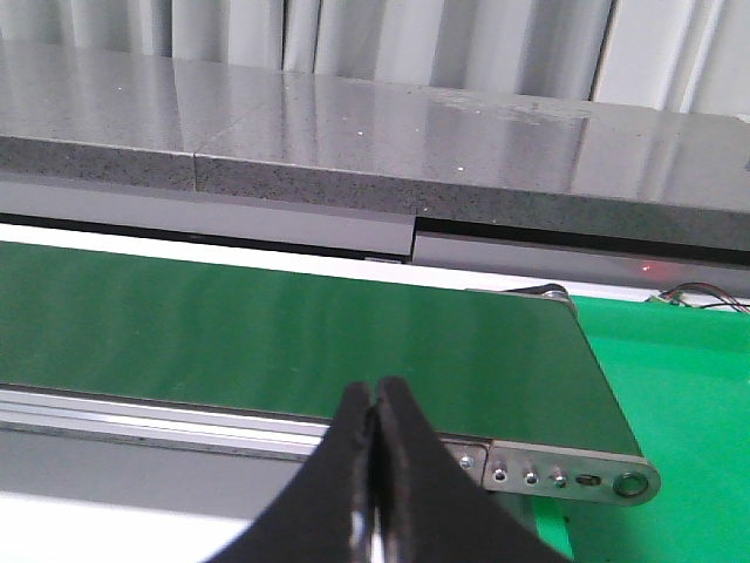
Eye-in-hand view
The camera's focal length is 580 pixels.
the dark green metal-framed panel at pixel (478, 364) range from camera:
335 mm
